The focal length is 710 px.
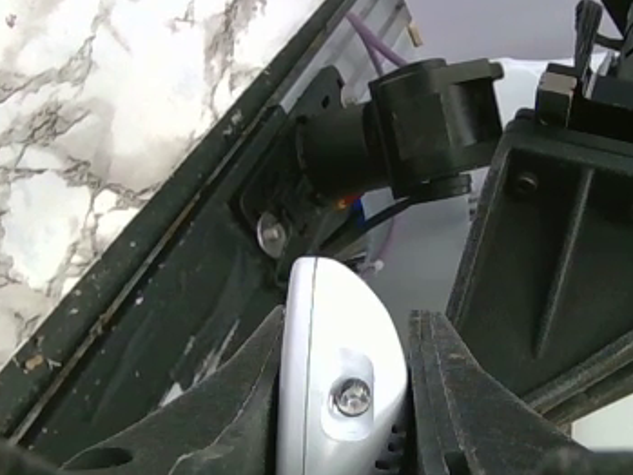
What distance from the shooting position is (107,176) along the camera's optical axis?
0.37 metres

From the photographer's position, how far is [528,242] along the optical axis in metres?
0.17

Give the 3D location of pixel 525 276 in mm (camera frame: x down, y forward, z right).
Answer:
(10, 170, 51)

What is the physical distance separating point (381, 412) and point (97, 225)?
28.6 cm

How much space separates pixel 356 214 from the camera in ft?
1.88

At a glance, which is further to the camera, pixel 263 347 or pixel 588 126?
pixel 588 126

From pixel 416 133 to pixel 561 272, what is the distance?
0.28 metres

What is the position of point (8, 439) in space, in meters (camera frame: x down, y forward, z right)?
(0.083, 0.303, -0.125)

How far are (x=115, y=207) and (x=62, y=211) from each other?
3.3 cm

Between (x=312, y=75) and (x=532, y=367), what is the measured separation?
437mm

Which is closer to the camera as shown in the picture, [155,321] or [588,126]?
[588,126]

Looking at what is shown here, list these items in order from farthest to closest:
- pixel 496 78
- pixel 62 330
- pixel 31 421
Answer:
pixel 496 78, pixel 62 330, pixel 31 421

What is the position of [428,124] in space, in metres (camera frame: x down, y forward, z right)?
(-0.070, 0.433, 0.070)

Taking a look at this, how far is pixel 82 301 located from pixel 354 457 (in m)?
0.28

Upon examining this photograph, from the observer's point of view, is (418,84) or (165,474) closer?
(165,474)

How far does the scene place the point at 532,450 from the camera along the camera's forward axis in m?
0.07

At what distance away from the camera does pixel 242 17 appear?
19.59 inches

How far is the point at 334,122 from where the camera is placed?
494 mm

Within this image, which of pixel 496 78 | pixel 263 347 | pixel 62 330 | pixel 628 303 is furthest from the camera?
pixel 496 78

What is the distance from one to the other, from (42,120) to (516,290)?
0.25 metres

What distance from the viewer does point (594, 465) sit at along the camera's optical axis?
3.2cm

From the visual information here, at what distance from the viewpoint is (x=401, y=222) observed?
0.66 meters

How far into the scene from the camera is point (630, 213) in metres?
0.17
